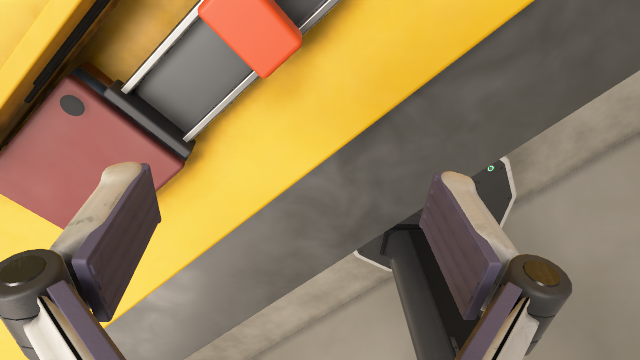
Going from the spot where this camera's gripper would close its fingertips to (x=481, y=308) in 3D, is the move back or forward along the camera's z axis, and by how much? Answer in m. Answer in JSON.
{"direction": "back", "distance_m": 0.022}

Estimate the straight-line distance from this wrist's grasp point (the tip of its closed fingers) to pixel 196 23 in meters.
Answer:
0.181

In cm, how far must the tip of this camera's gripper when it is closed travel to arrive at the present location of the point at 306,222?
26.5

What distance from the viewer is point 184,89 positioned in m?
0.283

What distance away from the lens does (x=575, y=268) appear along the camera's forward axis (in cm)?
122.5

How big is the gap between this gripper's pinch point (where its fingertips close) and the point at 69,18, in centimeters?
17.6

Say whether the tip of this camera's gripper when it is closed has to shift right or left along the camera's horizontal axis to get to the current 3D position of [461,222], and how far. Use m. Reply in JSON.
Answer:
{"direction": "right", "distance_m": 0.051}

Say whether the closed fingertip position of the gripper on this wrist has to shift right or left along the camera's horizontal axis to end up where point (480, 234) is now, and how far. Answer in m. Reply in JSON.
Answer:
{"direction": "right", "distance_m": 0.054}

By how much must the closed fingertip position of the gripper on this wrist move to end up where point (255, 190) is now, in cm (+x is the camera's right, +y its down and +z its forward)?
(-5.2, 0.5, 21.9)

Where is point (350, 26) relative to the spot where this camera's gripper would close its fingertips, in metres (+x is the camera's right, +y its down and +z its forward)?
(0.031, -0.118, 0.140)

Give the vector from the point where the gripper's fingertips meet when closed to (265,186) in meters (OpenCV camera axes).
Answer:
(-0.042, 0.001, 0.217)

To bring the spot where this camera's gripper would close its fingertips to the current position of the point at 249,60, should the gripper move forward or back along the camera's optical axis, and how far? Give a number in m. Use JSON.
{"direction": "forward", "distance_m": 0.092}

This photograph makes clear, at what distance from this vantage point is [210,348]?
197.7 cm

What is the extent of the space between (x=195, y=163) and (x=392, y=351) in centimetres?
140.3

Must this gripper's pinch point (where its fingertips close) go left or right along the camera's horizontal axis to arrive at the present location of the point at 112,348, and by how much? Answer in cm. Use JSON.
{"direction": "left", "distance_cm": 3.1}

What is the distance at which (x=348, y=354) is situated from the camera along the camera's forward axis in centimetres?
162.3

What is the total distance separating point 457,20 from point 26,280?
292 millimetres

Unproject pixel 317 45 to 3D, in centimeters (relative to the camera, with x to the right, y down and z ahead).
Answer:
(-0.2, -10.1, 28.3)

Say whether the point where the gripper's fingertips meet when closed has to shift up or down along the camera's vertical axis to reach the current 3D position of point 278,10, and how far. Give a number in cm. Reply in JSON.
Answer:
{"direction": "up", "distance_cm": 10.5}

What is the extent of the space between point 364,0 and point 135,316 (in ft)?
1.458
